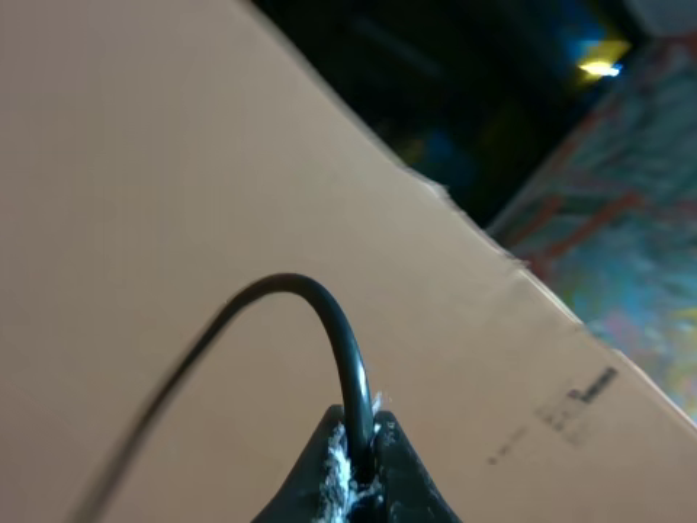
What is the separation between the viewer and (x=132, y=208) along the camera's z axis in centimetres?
48.8

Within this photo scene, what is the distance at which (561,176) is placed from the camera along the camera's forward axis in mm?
2139

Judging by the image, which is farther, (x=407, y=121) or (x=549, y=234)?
(x=407, y=121)

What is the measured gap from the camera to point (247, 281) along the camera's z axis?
1.741 ft

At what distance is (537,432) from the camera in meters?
0.673

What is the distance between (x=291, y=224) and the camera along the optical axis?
0.519 metres

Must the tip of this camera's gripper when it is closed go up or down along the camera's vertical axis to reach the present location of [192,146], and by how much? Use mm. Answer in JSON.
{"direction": "up", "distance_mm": 149}

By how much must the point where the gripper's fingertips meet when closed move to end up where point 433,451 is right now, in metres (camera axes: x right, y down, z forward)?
(0.116, 0.230, 0.557)

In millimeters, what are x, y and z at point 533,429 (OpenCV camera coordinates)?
(268, 243, 670)

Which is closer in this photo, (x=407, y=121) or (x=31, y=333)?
(x=31, y=333)

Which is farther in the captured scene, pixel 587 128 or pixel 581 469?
pixel 587 128

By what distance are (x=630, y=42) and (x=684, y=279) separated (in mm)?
1612

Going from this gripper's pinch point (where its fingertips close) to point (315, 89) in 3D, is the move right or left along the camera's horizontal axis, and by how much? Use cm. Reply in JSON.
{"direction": "left", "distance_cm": 3.6}

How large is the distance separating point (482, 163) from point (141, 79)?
8.094 ft

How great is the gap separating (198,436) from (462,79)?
2.455m

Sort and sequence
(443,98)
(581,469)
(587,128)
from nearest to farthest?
(581,469) → (587,128) → (443,98)

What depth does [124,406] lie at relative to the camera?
21.73 inches

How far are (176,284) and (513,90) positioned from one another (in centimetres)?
254.9

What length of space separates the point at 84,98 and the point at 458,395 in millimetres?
547

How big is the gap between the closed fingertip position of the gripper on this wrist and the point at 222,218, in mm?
439

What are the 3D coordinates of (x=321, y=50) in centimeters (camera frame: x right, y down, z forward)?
(-13.7, -109.0, 243.6)

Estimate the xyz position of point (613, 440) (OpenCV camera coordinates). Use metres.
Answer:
(0.407, 0.276, 0.703)

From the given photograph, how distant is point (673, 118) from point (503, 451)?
1730 millimetres

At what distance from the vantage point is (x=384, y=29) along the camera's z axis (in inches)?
96.22

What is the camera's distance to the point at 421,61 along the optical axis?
98.97 inches

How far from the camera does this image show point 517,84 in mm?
2589

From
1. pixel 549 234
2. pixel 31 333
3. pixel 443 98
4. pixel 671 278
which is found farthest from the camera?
pixel 443 98
